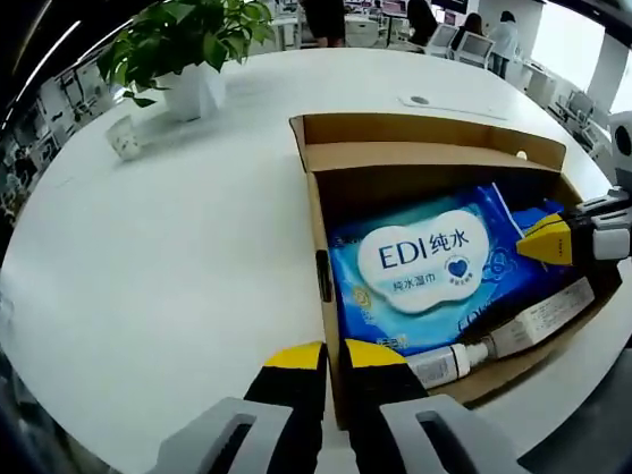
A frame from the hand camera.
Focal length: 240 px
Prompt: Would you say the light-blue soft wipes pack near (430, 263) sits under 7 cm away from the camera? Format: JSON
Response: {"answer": false}

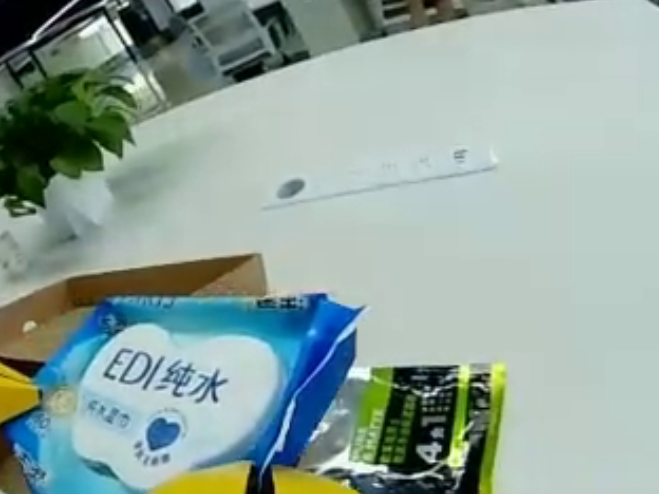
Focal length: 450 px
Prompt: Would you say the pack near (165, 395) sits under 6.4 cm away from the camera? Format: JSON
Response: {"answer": false}

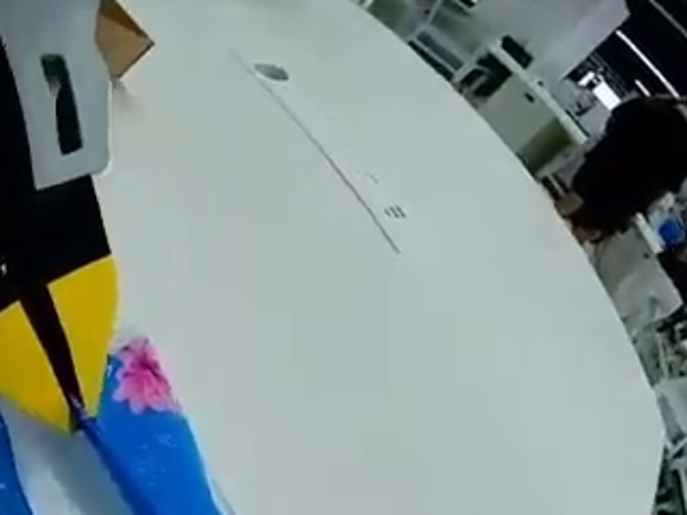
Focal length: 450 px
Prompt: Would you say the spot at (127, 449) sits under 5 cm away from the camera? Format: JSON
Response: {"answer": false}

